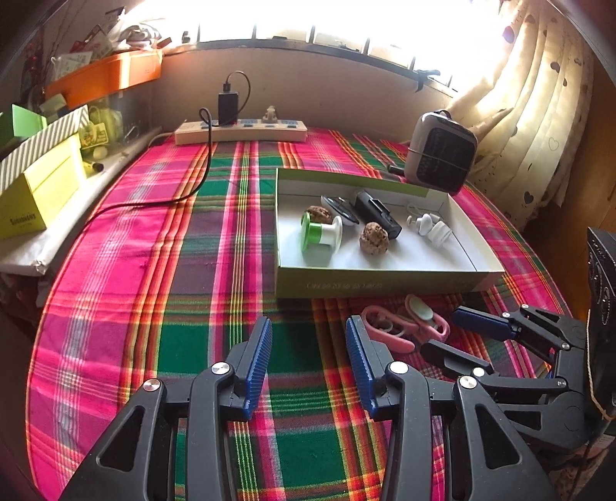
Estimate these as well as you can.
**Question:** between the power strip at (x=241, y=131) and the green-and-white spool at (x=321, y=234) which is further from camera
**Answer:** power strip

**Question:** Give the 3D distance separating the power strip at (x=241, y=131) and the small grey heater at (x=442, y=152). Report lengths in m. Just the number.
**Answer:** 0.35

**Question:** depth of the small grey heater at (x=442, y=152)
Report lengths in m. Just the number.
**Answer:** 0.30

**Question:** From this vantage point, how far off is the shallow green-sided box at (x=385, y=286), in m? Just the number.
**Answer:** 0.18

**Question:** how far away is pixel (x=175, y=368) from the camera in this shot
Report lengths in m. Just the number.
**Answer:** 0.13

